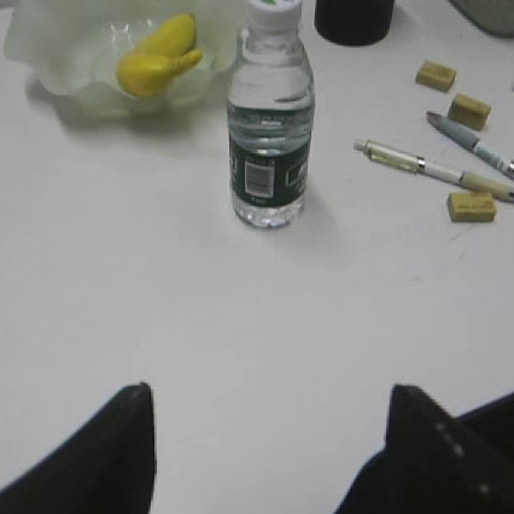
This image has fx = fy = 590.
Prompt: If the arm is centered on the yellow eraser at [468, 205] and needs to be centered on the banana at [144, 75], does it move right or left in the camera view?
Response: left

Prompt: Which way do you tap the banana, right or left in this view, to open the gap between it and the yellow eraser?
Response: left

